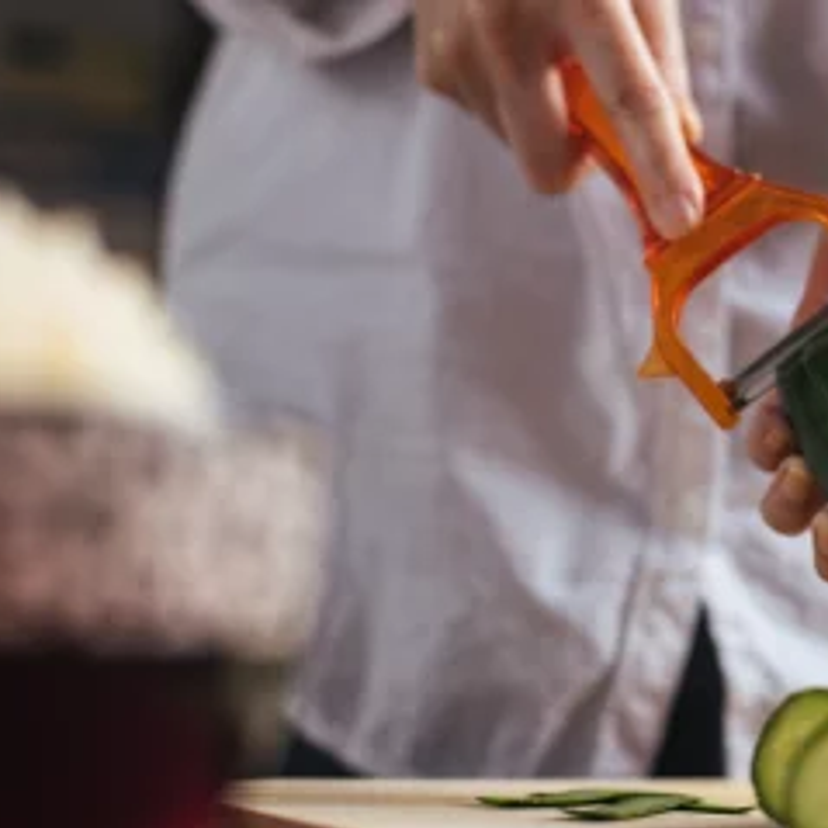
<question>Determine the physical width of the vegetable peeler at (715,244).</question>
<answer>6.6 centimeters</answer>
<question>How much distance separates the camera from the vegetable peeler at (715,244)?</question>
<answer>90.9 centimeters</answer>
